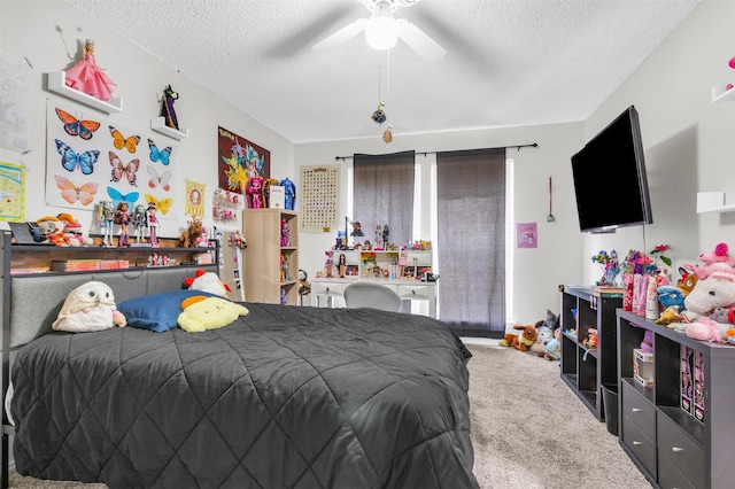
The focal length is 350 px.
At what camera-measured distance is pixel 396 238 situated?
4.39m

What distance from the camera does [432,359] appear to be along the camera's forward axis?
1467 mm

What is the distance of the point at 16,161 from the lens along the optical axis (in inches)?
71.3

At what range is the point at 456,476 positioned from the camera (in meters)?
1.00

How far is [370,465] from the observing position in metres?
1.06

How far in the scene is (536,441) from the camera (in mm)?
2014

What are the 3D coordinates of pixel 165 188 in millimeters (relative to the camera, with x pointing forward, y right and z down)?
(2744, -1579, -436)

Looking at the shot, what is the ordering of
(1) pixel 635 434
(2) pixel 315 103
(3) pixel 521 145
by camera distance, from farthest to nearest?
(3) pixel 521 145, (2) pixel 315 103, (1) pixel 635 434

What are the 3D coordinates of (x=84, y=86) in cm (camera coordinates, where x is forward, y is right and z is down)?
(205, -166, -92)

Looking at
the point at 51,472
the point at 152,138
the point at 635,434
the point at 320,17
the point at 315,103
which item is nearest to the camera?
the point at 51,472

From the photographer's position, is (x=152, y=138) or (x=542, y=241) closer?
(x=152, y=138)

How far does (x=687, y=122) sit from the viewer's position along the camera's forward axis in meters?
2.14

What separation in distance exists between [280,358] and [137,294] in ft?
4.71

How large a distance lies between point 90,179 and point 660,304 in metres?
3.27

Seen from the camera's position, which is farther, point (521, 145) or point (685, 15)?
point (521, 145)

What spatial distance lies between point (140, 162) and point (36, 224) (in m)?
0.85

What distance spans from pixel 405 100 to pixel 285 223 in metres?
1.86

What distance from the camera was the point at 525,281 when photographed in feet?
13.6

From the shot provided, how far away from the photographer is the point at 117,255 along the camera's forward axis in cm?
231

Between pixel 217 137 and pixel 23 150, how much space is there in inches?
64.7

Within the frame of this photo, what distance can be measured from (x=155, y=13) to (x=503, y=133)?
356 cm

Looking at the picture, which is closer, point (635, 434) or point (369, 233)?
point (635, 434)

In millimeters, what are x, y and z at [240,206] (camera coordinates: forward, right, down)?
(3713, -1345, -408)
